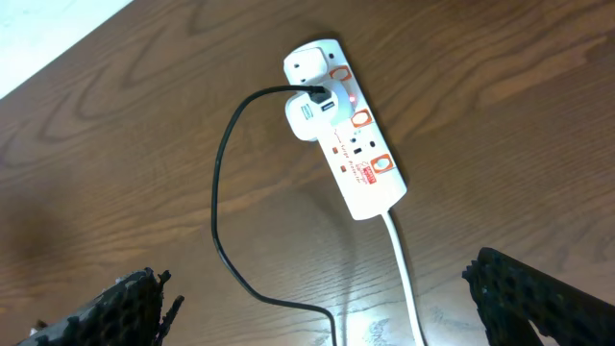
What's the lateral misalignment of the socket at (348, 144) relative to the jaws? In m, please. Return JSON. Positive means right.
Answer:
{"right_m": 0.046}
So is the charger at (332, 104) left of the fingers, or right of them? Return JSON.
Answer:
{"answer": "right"}
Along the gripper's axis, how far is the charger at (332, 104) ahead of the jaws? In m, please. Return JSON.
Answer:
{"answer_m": 0.243}
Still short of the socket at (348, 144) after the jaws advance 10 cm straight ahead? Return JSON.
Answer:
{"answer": true}
